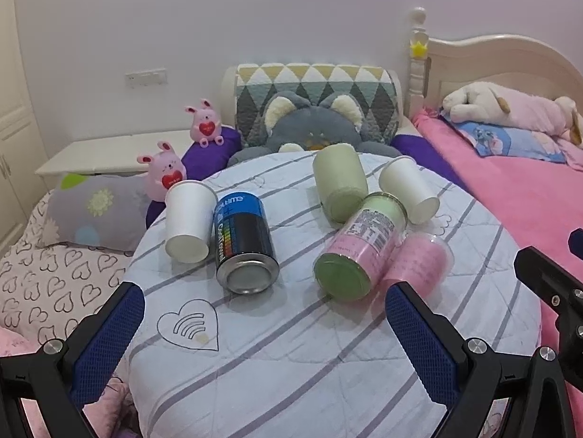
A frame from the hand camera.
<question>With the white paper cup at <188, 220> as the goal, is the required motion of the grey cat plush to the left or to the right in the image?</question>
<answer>left</answer>
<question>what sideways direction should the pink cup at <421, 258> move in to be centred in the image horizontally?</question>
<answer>left</answer>
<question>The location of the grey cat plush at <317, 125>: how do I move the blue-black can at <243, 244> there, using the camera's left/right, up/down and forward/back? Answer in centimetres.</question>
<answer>right by 20.8; up by 30.1; forward by 70.0</answer>
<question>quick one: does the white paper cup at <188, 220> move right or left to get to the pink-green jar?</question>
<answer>right</answer>
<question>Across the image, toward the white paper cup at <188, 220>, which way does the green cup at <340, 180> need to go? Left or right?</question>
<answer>left</answer>
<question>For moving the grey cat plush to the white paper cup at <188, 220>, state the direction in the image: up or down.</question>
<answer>down</answer>
